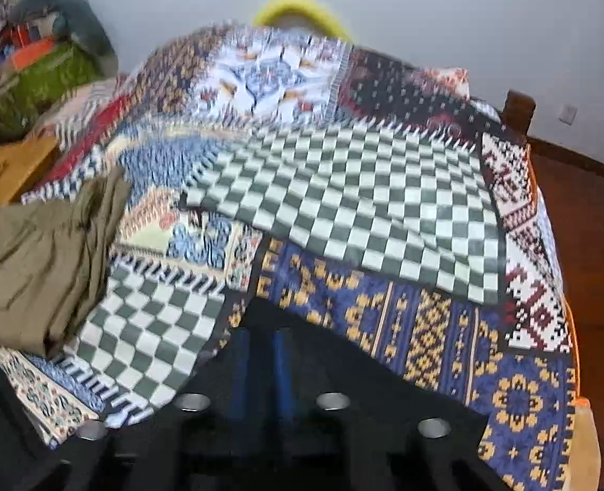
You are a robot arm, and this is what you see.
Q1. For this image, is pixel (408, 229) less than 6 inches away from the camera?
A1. No.

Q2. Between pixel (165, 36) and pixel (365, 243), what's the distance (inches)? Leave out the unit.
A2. 56

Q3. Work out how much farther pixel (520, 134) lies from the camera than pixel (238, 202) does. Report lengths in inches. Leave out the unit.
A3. 3

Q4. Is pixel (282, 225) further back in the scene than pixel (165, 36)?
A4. No.

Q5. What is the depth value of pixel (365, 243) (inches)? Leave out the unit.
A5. 10

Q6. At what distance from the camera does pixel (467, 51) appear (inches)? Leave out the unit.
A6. 39

